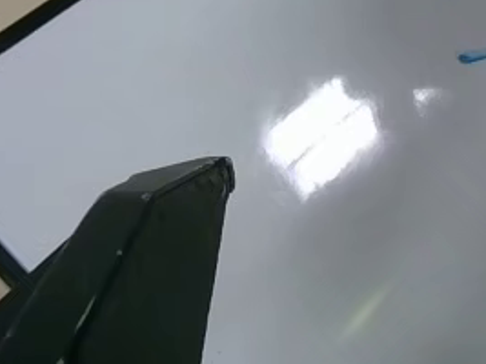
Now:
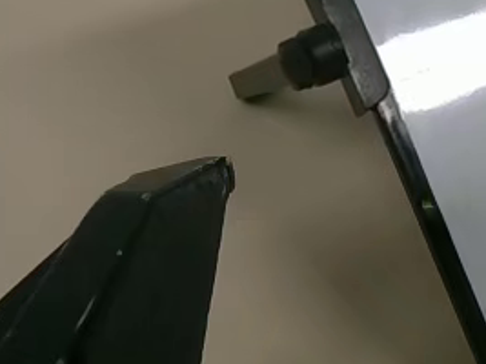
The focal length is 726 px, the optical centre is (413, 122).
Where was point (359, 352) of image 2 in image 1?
out of view
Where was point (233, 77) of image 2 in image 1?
hidden
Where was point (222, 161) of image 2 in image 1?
on the gripper
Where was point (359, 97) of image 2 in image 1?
out of view
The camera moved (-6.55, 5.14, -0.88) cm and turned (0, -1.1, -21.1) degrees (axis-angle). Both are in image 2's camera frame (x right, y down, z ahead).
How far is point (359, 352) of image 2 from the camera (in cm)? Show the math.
Same point in image 1: out of view, so can't triangulate
Depth by eye ≈ 19.9 cm
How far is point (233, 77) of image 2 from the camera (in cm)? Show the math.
Same point in image 1: hidden, so can't triangulate
Depth by eye ≈ 26.5 cm
